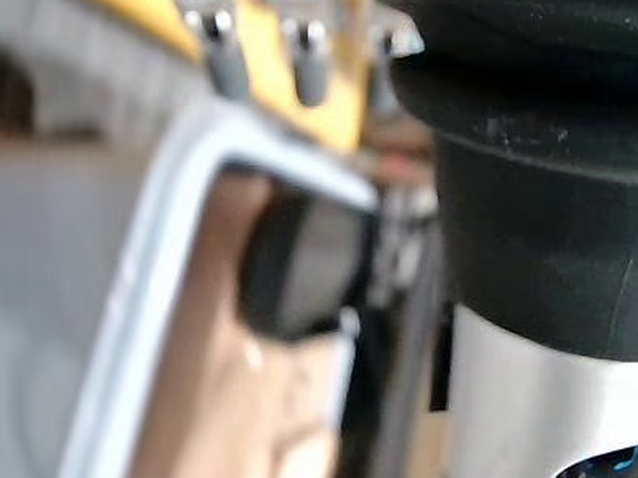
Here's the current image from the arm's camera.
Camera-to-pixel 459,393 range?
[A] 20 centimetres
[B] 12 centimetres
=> [B] 12 centimetres
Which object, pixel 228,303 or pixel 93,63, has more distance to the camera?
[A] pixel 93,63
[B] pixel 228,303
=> [A] pixel 93,63
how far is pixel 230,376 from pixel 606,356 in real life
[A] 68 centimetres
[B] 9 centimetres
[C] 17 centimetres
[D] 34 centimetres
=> [D] 34 centimetres
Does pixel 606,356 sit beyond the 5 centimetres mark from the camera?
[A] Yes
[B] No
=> [A] Yes
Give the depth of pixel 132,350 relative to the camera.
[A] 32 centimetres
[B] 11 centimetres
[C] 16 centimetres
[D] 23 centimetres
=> [A] 32 centimetres
